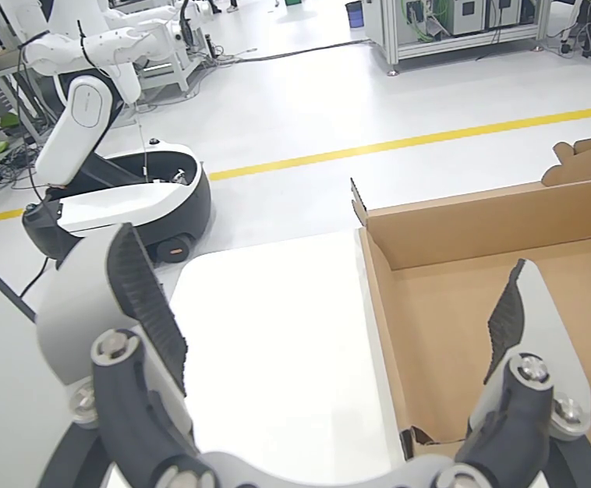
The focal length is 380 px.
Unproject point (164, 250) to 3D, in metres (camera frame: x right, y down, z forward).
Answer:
(-0.546, 0.028, 1.591)

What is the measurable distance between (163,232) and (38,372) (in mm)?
1029

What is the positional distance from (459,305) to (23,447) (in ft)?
1.940

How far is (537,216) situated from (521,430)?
0.381 m

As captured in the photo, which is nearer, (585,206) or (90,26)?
(585,206)

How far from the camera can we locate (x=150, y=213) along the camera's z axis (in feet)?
4.776

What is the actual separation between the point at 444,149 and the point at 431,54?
149.5cm

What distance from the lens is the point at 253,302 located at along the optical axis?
1.408 ft

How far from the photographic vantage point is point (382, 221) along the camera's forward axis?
395mm

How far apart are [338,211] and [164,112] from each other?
7.295 feet

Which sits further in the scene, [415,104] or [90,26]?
[415,104]

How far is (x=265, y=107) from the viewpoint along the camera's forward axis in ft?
9.156

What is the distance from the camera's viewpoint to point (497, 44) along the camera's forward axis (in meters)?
2.834

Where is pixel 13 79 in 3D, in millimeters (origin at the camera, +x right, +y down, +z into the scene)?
(-2363, -1373, 3157)

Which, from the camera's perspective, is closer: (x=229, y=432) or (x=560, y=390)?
(x=560, y=390)

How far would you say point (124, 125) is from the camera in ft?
10.431

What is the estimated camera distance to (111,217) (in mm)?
1408

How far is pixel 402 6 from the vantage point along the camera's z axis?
8.521 ft

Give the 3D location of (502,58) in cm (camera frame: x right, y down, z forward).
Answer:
(152.1, -136.7, 259.4)

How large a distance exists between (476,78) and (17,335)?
2796 mm

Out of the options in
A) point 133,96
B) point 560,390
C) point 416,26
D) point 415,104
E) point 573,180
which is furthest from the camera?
point 416,26

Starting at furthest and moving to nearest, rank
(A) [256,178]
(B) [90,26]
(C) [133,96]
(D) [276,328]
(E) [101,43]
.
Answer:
(A) [256,178] → (C) [133,96] → (B) [90,26] → (E) [101,43] → (D) [276,328]

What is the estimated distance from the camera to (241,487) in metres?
0.063
